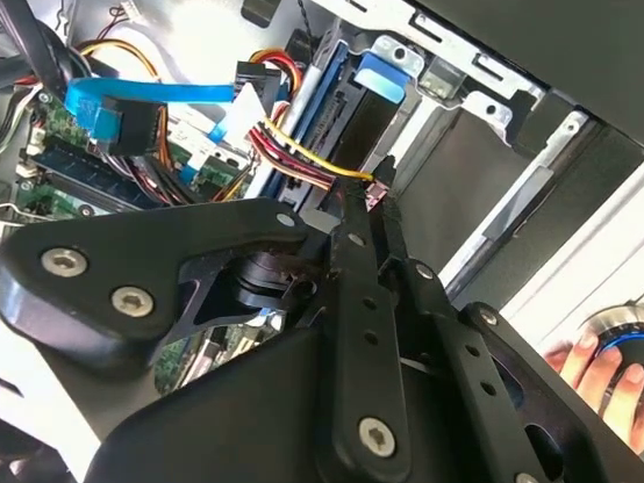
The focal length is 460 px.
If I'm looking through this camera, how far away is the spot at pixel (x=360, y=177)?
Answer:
Approximately 6.2 inches.
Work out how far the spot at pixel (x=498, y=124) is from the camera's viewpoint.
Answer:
Approximately 6.0 inches.
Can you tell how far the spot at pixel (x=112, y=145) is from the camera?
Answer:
Approximately 4.4 inches.
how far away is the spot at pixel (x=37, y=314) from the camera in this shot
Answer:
Approximately 2.5 inches.
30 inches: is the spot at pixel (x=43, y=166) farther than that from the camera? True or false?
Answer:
False.
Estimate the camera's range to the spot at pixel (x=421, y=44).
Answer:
Approximately 5.2 inches.
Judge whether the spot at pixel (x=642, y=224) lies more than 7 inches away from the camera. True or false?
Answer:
True.
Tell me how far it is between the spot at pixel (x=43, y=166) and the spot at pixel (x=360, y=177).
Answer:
Approximately 9.5 inches.
